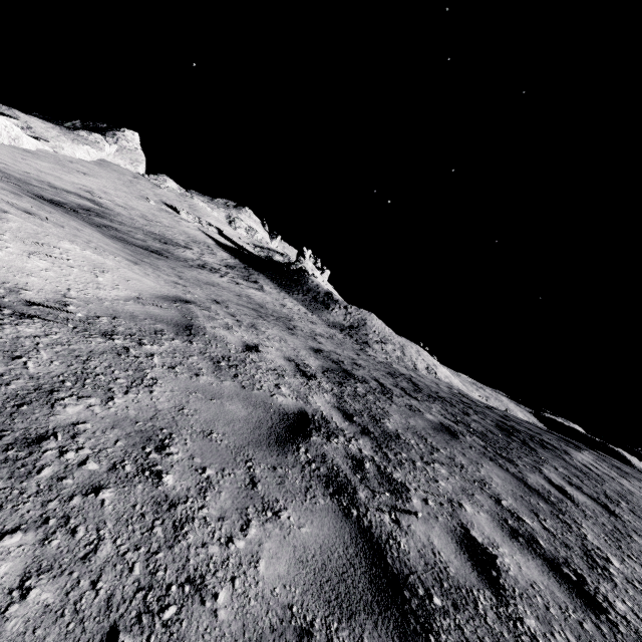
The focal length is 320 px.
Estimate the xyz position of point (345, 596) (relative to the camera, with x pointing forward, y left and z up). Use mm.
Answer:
(1764, -135, -1513)

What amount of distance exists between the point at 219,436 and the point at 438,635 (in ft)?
6.21

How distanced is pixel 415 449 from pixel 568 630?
2.27 m

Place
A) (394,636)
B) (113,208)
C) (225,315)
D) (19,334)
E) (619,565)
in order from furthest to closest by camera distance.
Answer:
(113,208) → (225,315) → (619,565) → (19,334) → (394,636)

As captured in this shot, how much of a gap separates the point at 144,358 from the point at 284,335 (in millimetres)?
5441

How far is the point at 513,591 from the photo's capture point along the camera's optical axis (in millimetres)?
2406

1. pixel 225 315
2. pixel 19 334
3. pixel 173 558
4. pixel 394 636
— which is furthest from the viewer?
pixel 225 315

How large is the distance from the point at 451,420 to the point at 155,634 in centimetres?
754

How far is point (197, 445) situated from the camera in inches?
94.8

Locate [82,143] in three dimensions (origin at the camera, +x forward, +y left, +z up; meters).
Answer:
(32.25, 23.94, 17.79)

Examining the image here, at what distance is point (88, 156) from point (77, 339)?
4007 centimetres

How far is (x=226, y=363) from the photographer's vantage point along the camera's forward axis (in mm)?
4223

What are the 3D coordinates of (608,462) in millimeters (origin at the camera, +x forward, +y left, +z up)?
(11750, -10520, -5196)

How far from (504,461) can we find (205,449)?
5551mm

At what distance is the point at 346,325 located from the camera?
25.3 metres

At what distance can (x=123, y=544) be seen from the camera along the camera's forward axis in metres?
1.51

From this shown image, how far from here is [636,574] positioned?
3.64 metres

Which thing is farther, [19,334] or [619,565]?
[619,565]

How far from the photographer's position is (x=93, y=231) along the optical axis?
9891 millimetres

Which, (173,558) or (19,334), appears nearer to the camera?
(173,558)

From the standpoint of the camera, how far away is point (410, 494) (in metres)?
3.17

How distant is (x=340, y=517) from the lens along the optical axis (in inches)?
92.9

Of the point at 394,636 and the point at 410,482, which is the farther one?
the point at 410,482
